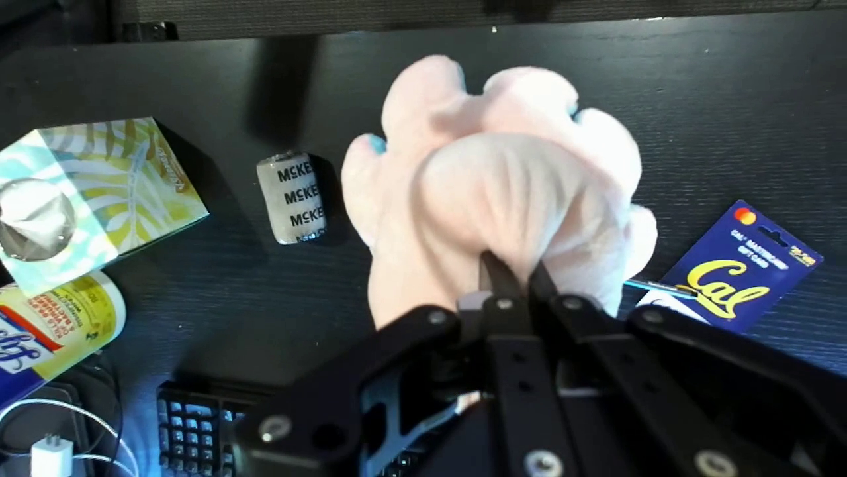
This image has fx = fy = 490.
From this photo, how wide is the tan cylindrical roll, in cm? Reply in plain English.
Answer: From the image, the width of the tan cylindrical roll is estimated at 5 centimeters.
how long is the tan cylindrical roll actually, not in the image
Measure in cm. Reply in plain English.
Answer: The estimate for the length of the tan cylindrical roll is 8 centimeters.
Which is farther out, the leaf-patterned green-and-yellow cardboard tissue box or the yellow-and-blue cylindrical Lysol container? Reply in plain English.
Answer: Of the leaf-patterned green-and-yellow cardboard tissue box and the yellow-and-blue cylindrical Lysol container, the one with the larger depth is the yellow-and-blue cylindrical Lysol container.
